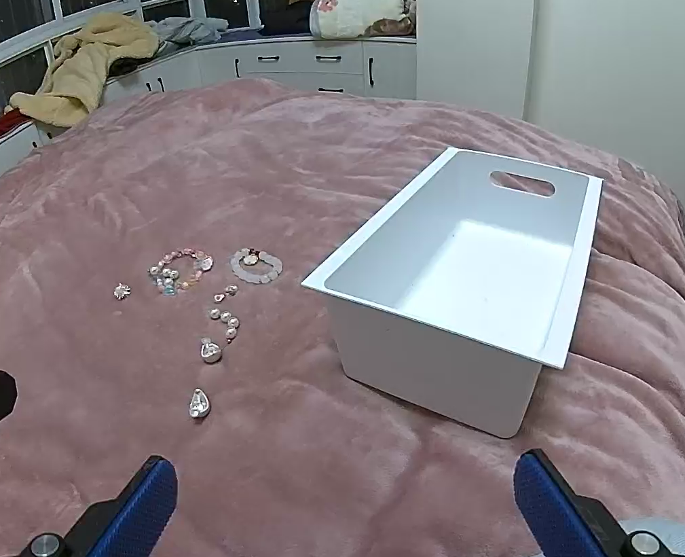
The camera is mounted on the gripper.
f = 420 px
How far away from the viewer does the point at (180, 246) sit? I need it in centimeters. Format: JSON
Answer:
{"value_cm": 52.3}
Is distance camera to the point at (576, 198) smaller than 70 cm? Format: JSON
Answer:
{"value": true}
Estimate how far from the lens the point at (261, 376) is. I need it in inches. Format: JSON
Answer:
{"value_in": 14.1}
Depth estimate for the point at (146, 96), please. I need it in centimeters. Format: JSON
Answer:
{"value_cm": 117.5}
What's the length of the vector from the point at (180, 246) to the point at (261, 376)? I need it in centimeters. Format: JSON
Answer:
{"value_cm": 25.5}
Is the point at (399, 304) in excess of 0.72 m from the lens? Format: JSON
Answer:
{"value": false}
